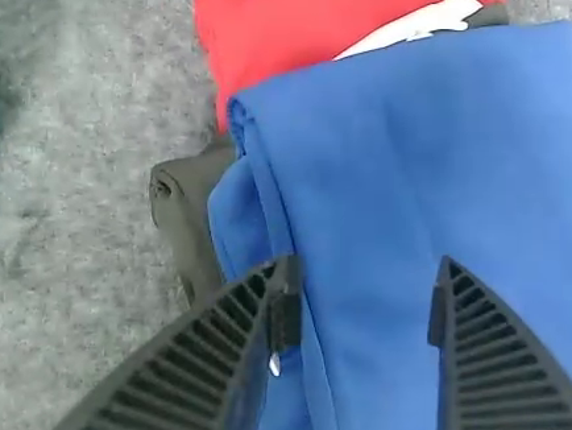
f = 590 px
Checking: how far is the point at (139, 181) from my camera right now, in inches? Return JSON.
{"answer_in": 9.8}
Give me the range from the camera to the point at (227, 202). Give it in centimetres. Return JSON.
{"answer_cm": 17.5}
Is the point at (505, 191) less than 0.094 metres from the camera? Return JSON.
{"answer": false}
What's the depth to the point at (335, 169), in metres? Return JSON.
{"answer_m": 0.172}
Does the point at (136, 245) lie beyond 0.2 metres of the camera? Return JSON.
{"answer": true}
